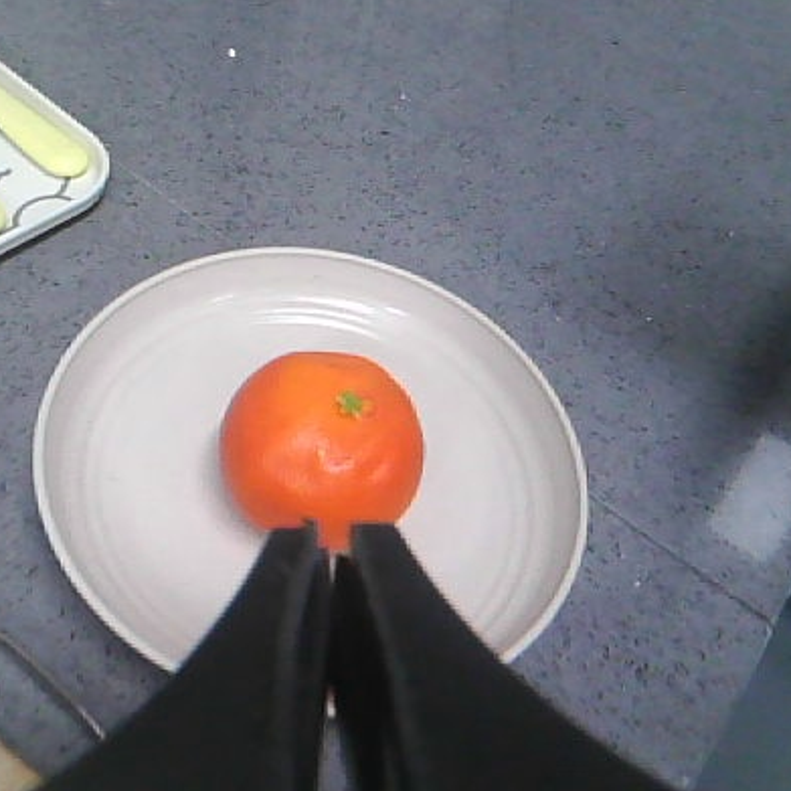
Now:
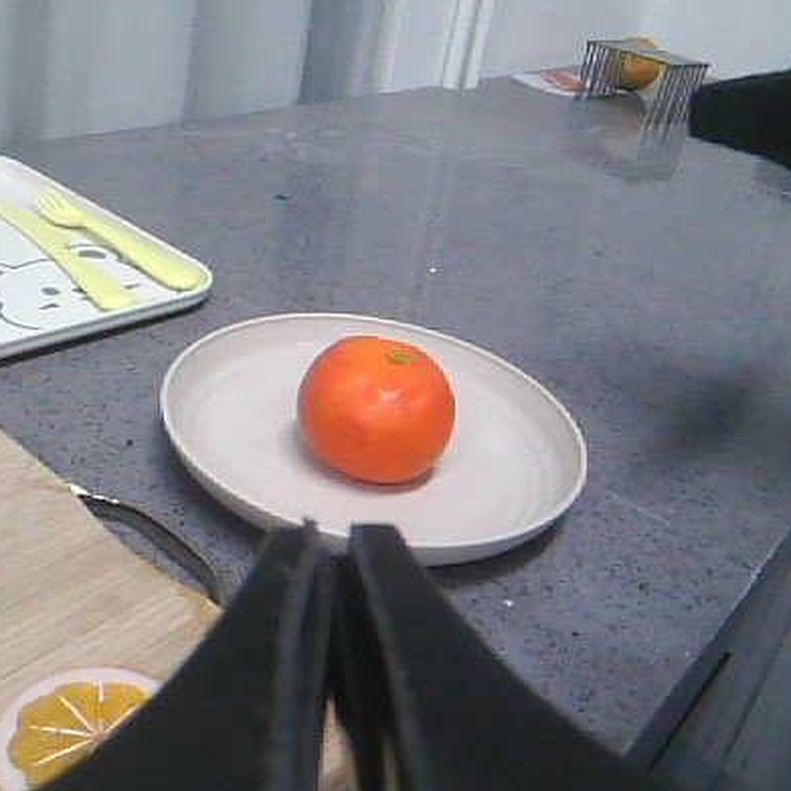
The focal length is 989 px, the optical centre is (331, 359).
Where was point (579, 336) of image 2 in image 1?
[583, 210]
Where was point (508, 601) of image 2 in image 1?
hidden
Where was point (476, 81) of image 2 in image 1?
out of view
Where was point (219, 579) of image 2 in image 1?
hidden
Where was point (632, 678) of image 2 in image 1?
out of view
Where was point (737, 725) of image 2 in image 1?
hidden
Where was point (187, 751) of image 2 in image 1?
on the gripper
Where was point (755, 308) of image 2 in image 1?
out of view
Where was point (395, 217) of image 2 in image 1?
out of view
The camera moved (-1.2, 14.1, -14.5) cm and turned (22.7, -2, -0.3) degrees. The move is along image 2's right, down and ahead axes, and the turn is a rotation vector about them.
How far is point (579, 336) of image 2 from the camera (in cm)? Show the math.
In image 1: (583, 210)
Lens distortion: small
With the camera's turn undone = (583, 210) rotated by (-22.7, 2, 0.3) degrees = (626, 610)
Shift in y = 610 − 336 = 274 px
Pixels from centre = 610 − 359 = 251 px
Depth = (focal length × move down − pixels from centre × move ahead) ÷ shift = (989 × 14.1 − 251 × (-14.5)) ÷ 274 = (13944.9 − (-3639.5)) ÷ 274 = 17584.4 ÷ 274 = 64.2 cm
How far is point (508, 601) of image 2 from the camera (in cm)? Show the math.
In image 1: hidden, so can't triangulate
Depth by eye ≈ 39.9 cm
